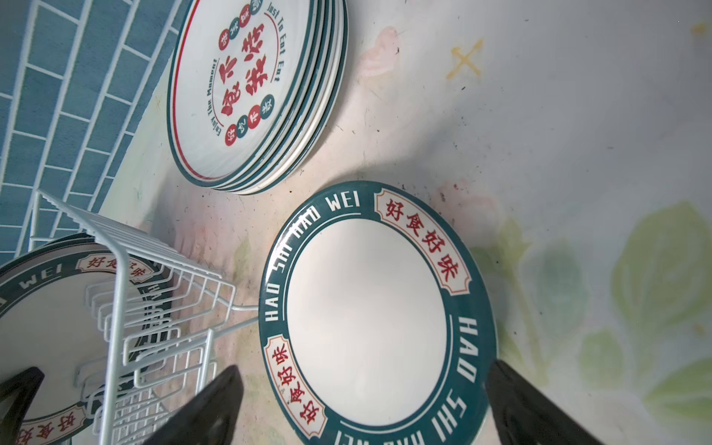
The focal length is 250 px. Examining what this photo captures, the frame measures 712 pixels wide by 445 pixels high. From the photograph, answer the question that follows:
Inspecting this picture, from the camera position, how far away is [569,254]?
12.4 centimetres

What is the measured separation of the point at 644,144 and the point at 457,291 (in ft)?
0.340

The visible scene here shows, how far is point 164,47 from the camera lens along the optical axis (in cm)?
42.1

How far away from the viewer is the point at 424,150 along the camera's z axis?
0.547ft

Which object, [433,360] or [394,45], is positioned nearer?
[433,360]

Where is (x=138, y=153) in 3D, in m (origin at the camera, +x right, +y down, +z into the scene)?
(-0.407, -0.136, 0.454)

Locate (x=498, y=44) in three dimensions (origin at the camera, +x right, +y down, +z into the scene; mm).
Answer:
(80, -104, 147)

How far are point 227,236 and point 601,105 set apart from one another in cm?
31.9

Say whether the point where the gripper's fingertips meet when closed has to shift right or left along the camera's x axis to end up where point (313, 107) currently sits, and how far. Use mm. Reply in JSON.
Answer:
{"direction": "left", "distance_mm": 32}

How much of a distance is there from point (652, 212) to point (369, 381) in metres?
0.165

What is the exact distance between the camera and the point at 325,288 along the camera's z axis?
18.2 centimetres

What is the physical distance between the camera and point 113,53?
39.9 centimetres

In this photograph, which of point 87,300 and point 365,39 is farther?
point 87,300

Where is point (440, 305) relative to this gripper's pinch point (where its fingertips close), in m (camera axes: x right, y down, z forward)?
(0.043, -0.014, 0.041)

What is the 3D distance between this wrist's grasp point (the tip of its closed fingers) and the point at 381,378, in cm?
7.2

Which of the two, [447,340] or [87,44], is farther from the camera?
[87,44]

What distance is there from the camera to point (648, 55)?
0.375 ft

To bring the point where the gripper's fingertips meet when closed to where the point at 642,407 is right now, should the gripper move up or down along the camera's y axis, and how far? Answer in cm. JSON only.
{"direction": "down", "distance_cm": 2.0}

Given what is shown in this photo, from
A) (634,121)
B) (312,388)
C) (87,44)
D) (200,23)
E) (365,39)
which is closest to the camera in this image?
(634,121)

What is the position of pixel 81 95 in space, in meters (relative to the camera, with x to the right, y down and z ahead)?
(-0.470, -0.216, 0.421)

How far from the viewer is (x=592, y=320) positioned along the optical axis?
118mm

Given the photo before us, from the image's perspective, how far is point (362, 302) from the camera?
16.7cm

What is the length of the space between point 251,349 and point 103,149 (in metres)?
0.546

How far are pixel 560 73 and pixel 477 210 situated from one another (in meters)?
0.077

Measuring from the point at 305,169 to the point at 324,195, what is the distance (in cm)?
6.7

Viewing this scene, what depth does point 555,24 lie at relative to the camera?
13.3 cm

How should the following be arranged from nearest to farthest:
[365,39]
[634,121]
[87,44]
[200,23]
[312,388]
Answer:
[634,121]
[312,388]
[365,39]
[200,23]
[87,44]
